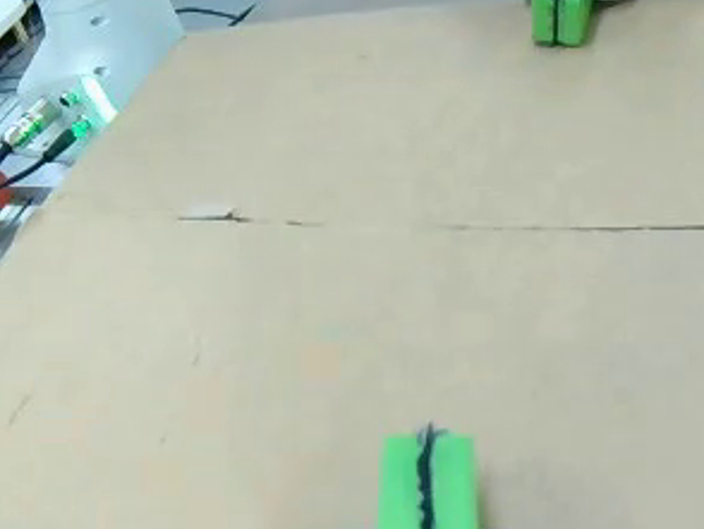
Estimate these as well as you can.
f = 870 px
distant one of the spot at (250, 245), the spot at (293, 386) = spot at (250, 245)
depth of the spot at (599, 96) (millimeters) = 251
the spot at (674, 41) depth beyond the spot at (513, 391) (millimeters) = 86
the spot at (147, 230) or the spot at (75, 118) farther away = spot at (75, 118)
the spot at (293, 386) to the spot at (75, 118) dist (millimeters) = 610
